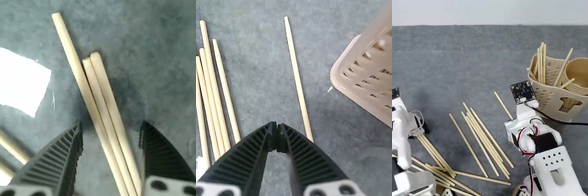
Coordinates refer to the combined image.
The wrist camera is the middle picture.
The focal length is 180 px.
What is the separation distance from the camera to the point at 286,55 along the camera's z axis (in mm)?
207

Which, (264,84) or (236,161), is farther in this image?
(264,84)

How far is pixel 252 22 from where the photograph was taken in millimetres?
211

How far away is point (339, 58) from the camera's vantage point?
0.669ft

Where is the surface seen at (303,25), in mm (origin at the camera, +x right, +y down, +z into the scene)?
(11, -83, 212)

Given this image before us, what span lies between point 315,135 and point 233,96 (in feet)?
0.320

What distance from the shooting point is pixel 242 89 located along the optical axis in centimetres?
20.0

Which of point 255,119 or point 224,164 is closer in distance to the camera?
point 224,164

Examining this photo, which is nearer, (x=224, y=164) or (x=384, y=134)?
(x=224, y=164)

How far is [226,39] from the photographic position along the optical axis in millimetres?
208

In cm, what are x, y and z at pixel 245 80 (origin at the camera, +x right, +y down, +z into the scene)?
(-5.3, -1.9, 20.2)

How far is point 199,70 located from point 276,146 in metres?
0.134

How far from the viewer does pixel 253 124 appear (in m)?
0.195

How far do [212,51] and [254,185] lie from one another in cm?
16.9

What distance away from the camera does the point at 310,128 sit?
0.632ft

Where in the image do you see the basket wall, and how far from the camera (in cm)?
(386, 81), 12.9 cm

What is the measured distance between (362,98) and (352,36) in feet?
0.245

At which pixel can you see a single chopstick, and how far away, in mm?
[297, 77], 201 mm

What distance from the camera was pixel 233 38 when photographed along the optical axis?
208mm
